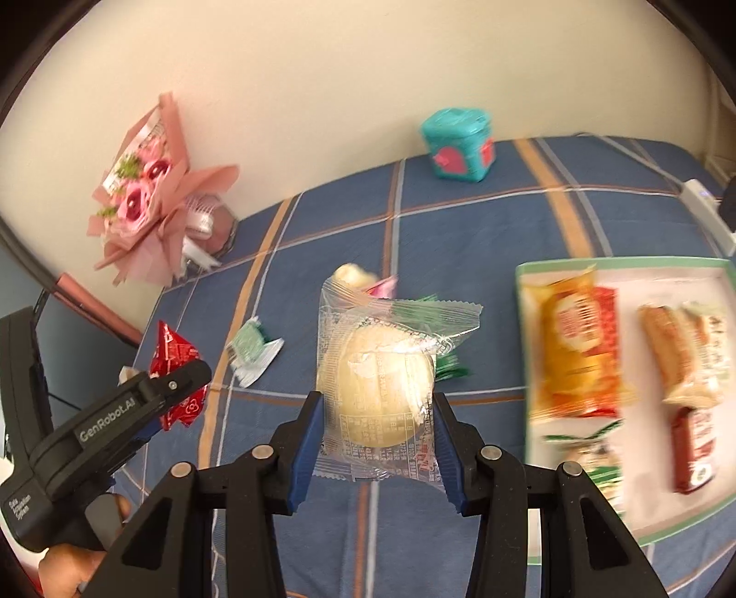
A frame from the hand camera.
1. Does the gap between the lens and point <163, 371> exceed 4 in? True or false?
true
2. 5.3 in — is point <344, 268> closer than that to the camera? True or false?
false
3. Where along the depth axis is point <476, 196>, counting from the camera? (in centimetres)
about 30.7 cm
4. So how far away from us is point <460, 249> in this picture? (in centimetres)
about 27.7 cm
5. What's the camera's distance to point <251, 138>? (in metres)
about 0.388 m
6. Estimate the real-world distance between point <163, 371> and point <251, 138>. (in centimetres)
about 44.3 cm
